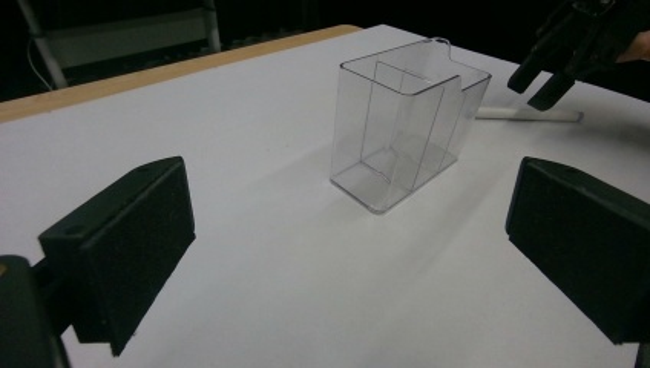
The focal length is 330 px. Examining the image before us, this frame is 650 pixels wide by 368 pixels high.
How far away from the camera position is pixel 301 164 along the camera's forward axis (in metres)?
0.308

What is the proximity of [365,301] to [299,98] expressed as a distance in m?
0.281

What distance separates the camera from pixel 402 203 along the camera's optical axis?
27.6 cm

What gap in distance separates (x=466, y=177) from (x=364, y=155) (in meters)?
0.122

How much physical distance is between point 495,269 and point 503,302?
27 mm

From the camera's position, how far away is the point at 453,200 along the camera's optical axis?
282mm

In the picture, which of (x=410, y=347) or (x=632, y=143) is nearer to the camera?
(x=410, y=347)

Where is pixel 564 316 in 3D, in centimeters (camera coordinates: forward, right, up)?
(20.1, 14.7, -8.1)

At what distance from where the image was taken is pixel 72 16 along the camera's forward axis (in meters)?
1.530

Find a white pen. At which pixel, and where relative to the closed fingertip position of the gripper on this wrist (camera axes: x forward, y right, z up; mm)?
[529, 115], offset (285, 238, 88)

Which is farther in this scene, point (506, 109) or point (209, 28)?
point (209, 28)

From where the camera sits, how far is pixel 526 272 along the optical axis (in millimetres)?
225

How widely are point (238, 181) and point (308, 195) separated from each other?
0.204ft

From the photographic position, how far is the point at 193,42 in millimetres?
1919

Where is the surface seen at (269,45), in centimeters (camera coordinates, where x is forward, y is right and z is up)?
(61.5, -10.1, 25.7)

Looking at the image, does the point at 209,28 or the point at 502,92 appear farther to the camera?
the point at 209,28

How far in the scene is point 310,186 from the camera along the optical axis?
0.934 ft

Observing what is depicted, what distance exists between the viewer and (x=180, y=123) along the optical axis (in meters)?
0.350
